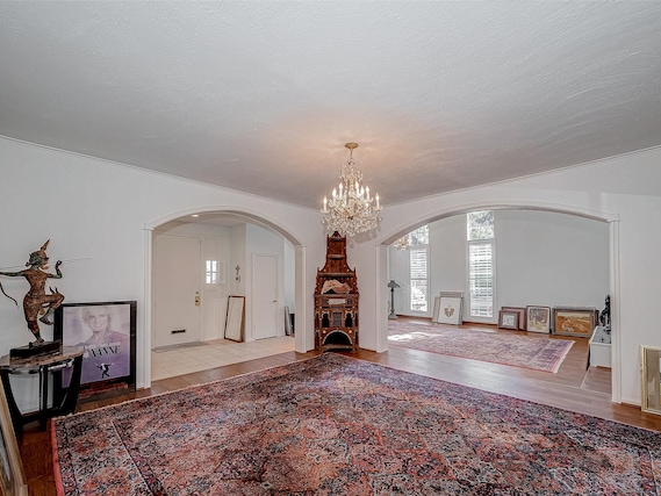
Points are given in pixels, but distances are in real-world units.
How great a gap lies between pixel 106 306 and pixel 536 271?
30.2 ft

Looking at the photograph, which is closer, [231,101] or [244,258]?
[231,101]

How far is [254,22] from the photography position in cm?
175

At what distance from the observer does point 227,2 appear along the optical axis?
1.63m

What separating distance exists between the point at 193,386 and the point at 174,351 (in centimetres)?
253

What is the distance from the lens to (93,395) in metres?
3.95

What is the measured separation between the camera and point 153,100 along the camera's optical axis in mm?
2589

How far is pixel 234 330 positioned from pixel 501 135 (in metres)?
6.66

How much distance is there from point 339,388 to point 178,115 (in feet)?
11.4

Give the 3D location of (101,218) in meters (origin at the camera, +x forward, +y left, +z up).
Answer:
(4.07, 2.72, 0.35)

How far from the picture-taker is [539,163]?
3.88m

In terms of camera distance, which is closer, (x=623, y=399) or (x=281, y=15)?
(x=281, y=15)

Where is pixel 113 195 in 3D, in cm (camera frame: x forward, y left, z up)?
(416, 265, 64)

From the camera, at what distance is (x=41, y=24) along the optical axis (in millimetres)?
1824

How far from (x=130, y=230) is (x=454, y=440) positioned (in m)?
4.32

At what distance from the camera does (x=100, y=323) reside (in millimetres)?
3965

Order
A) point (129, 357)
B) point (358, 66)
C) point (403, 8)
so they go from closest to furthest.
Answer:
point (403, 8) → point (358, 66) → point (129, 357)

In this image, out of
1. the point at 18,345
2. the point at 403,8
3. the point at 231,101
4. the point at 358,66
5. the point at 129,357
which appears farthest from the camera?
the point at 129,357

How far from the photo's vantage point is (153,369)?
5.27 meters

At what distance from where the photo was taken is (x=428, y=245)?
10608mm

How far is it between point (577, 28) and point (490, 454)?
9.86 ft

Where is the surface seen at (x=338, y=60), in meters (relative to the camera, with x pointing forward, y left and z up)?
(2.05, -0.06, 1.16)

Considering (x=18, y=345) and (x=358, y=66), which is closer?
(x=358, y=66)
